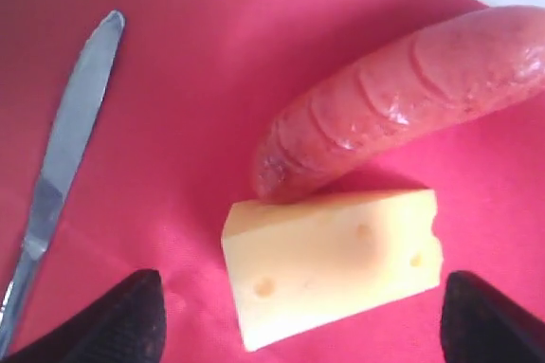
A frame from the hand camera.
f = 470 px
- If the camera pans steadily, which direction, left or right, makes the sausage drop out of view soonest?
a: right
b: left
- b: left
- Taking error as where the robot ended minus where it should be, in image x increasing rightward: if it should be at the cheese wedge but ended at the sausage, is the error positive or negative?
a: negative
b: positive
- b: positive
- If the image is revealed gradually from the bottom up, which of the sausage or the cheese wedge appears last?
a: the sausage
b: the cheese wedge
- a: the sausage
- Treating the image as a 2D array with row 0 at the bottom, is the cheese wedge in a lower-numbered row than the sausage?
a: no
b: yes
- b: yes
